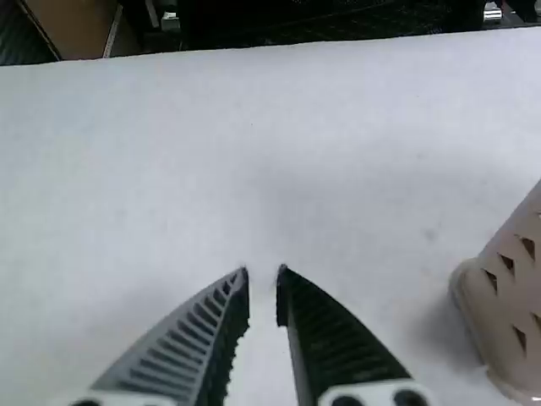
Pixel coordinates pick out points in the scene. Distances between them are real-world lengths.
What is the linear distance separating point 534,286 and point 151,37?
5.567 ft

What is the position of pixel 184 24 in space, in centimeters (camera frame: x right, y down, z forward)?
(-12.4, -25.7, 54.9)

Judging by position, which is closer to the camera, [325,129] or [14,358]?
[14,358]

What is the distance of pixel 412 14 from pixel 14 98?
51.0 cm

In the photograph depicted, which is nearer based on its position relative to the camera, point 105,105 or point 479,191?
point 479,191

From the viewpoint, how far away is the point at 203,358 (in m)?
0.090

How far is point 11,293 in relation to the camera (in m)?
0.213

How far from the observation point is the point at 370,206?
24.1 centimetres

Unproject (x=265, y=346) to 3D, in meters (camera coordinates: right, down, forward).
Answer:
(-0.003, 0.072, 0.194)

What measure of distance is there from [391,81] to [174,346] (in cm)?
27.9

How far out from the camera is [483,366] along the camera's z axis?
0.186 meters

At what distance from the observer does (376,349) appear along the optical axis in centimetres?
9.2

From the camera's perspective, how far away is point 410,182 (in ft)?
0.823

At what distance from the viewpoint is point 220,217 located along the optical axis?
0.238 metres

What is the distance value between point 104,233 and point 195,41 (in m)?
0.420

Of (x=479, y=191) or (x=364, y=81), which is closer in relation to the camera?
(x=479, y=191)

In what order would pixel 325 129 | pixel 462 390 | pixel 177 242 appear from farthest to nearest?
pixel 325 129, pixel 177 242, pixel 462 390

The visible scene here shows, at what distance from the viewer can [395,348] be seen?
0.192m

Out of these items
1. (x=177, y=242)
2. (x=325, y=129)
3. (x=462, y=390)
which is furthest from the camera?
(x=325, y=129)

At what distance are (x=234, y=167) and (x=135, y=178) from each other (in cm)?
6.7

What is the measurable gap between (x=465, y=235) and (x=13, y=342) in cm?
25.6

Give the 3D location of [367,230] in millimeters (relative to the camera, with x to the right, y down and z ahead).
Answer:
(58, 16, 231)

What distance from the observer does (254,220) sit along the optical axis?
23.7 centimetres
